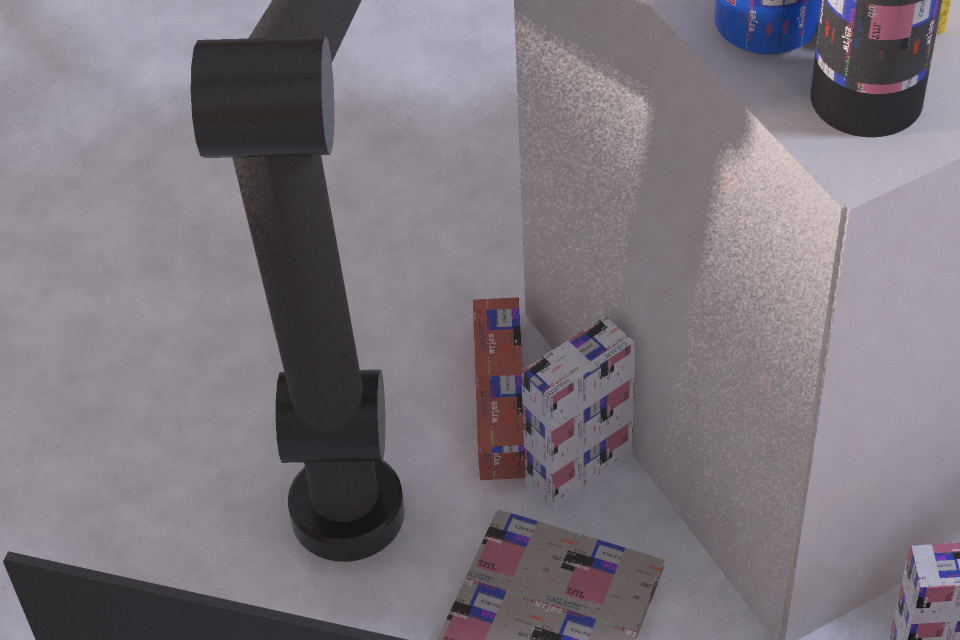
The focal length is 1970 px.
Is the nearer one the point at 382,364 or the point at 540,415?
the point at 540,415

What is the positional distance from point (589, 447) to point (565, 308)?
145 millimetres

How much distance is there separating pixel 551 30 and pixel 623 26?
13.8 cm

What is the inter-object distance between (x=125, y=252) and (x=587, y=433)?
22.17 inches

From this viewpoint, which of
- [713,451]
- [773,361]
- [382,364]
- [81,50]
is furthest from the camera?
[81,50]

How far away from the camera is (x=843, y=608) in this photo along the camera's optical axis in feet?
5.61

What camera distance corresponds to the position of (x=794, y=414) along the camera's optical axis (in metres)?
1.48

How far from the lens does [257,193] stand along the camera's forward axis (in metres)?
1.37

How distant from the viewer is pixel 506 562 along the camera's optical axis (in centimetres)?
175.5

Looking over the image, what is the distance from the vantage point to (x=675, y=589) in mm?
1743

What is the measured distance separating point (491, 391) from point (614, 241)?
0.809 feet

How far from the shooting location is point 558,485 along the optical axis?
1775 millimetres

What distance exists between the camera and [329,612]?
68.59 inches

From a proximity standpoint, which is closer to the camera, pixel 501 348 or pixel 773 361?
pixel 773 361

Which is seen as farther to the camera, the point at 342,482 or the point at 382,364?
the point at 382,364

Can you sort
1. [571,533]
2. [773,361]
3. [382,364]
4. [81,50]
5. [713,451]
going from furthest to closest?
[81,50]
[382,364]
[571,533]
[713,451]
[773,361]

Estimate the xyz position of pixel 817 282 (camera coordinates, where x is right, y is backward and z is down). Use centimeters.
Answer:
(23.1, -135.3, -2.6)

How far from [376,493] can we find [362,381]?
0.484 ft

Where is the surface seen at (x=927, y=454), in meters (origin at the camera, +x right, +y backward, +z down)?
(0.359, -1.584, 0.108)

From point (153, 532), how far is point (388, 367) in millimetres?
280

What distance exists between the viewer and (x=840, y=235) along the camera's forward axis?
51.18 inches

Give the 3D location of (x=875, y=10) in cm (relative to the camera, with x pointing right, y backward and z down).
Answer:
(24.7, -123.4, -19.4)

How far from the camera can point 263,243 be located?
142.9 cm
